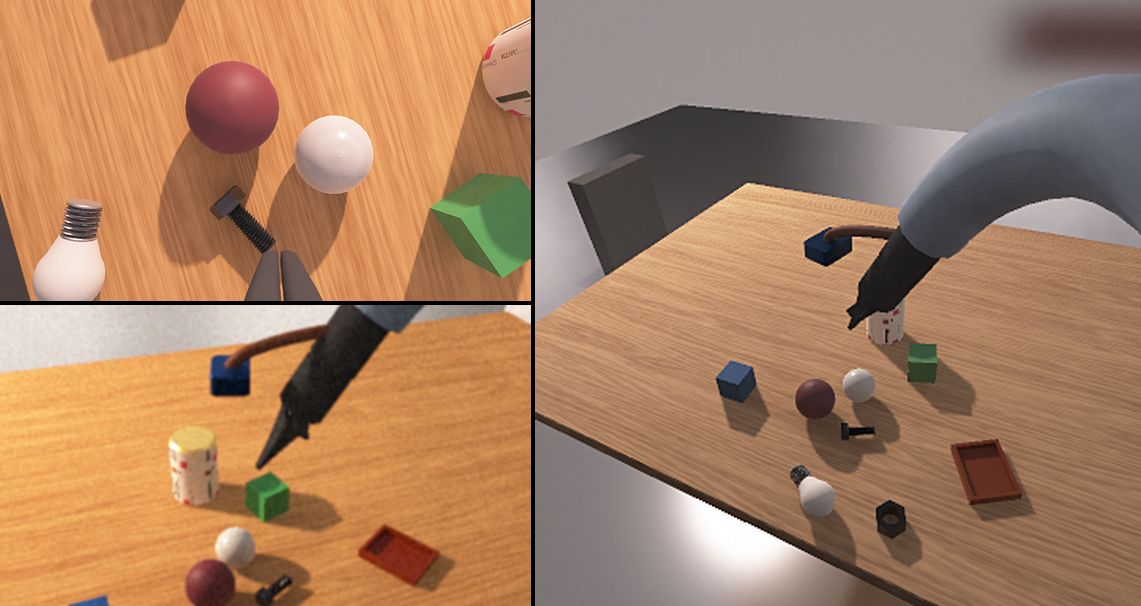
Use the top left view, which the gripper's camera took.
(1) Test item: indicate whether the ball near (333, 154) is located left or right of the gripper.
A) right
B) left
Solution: A) right
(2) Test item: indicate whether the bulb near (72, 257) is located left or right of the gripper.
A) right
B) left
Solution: B) left
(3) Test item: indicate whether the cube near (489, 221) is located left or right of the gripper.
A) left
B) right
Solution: B) right
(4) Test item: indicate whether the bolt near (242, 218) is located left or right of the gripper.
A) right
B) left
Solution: B) left
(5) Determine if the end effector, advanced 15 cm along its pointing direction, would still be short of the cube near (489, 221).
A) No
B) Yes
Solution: A) No
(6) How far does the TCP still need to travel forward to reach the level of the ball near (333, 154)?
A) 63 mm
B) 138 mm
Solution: B) 138 mm
